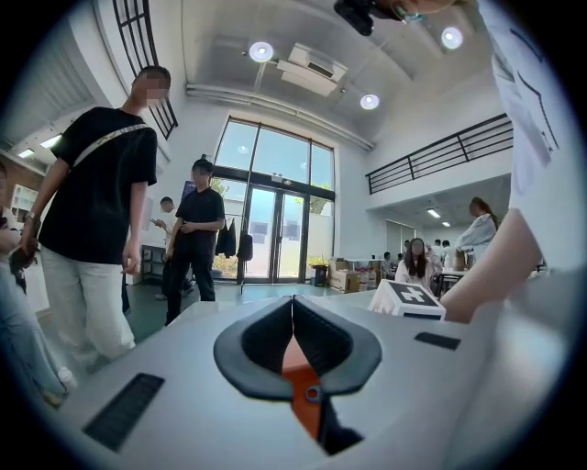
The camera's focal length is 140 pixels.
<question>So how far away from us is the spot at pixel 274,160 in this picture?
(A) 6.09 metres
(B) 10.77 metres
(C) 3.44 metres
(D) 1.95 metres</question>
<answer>C</answer>
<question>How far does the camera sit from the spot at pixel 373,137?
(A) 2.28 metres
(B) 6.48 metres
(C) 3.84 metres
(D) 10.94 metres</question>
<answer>C</answer>
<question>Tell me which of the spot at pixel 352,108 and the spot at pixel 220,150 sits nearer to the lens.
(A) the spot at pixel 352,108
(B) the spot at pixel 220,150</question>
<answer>B</answer>
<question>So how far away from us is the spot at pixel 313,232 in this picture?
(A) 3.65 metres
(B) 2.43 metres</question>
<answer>A</answer>
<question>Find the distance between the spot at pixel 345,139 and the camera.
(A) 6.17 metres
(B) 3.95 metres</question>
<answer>B</answer>
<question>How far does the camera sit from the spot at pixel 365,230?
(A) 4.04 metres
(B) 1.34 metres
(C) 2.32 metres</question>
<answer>A</answer>
